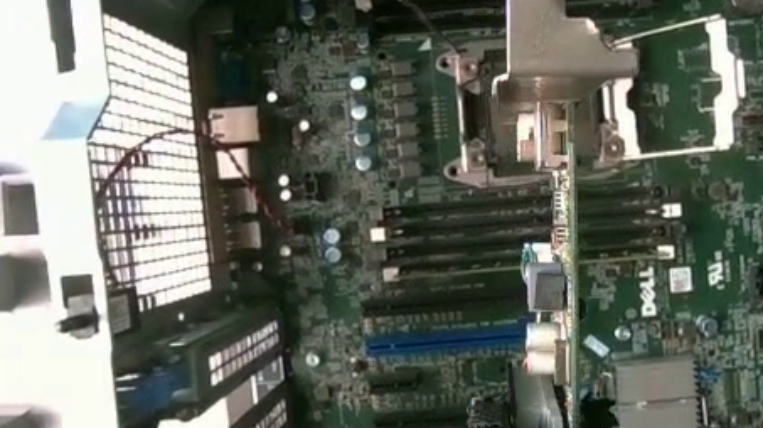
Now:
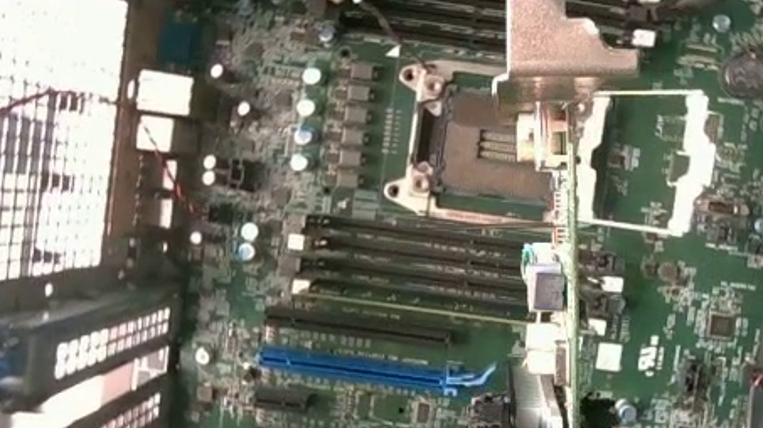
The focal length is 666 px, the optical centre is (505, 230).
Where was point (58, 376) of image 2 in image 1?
[213, 384]
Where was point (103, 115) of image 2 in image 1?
[187, 156]
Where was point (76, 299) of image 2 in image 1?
[203, 321]
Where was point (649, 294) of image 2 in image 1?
[705, 214]
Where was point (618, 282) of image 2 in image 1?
[677, 207]
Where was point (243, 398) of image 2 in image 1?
[357, 390]
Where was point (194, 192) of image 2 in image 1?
[277, 210]
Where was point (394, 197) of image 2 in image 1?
[455, 177]
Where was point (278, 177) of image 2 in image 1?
[346, 182]
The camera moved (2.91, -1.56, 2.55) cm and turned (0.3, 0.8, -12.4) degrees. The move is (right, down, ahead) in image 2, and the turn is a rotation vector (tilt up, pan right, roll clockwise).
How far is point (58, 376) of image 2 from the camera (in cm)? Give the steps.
In image 1: (213, 384)
Lens distortion: small
With the camera's turn undone = (213, 384) rotated by (-0.3, -0.8, 12.4) degrees = (175, 321)
Shift in x = 175 - 58 = 117 px
Pixels from centre = 175 - 505 = -330 px
Depth = (focal length * move right - pixels from centre * move ahead) / shift = (666 * 2.91 - (-330) * 2.55) / 117 = (1938.06 - (-841.5)) / 117 = 2779.56 / 117 = 23.8 cm
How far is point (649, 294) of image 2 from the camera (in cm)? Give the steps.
In image 1: (705, 214)
Lens distortion: small
With the camera's turn undone = (705, 214) rotated by (-0.3, -0.8, 12.4) degrees = (693, 260)
Shift in x = 693 - 649 = 44 px
Pixels from centre = 693 - 505 = 188 px
Depth = (focal length * move right - pixels from centre * move ahead) / shift = (666 * 2.91 - 188 * 2.55) / 44 = (1938.06 - 479.4) / 44 = 1458.66 / 44 = 33.2 cm
